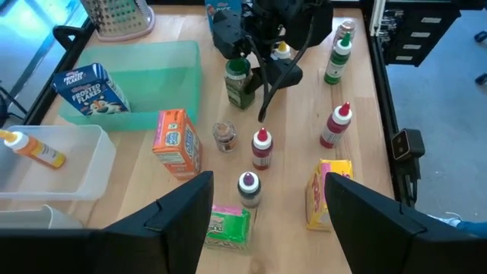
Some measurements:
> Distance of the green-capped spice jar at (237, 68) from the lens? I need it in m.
Its depth is about 0.434 metres.
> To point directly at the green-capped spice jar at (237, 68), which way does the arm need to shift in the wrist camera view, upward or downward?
Up, as the camera sees it.
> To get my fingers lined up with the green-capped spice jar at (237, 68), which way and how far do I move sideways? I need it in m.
Something like 0.026 metres to the left.
